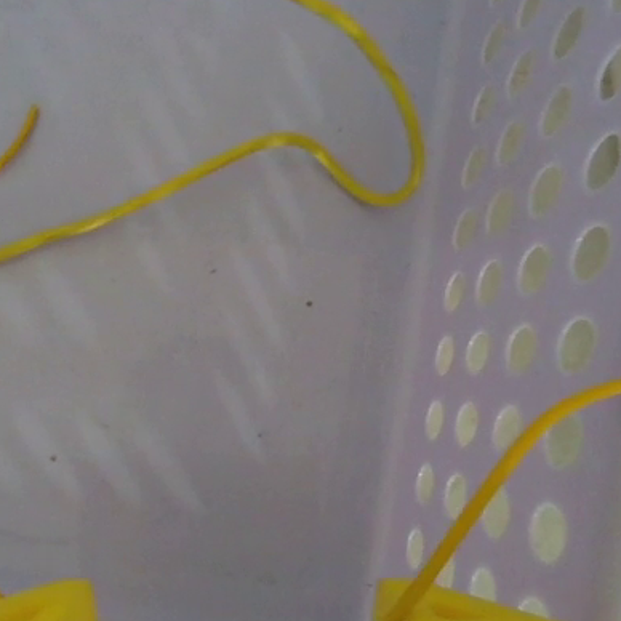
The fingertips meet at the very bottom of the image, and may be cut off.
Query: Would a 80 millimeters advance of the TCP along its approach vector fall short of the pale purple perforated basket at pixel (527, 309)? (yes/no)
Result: no
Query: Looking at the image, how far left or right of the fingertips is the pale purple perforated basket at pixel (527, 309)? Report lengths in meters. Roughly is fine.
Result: right: 0.05 meters
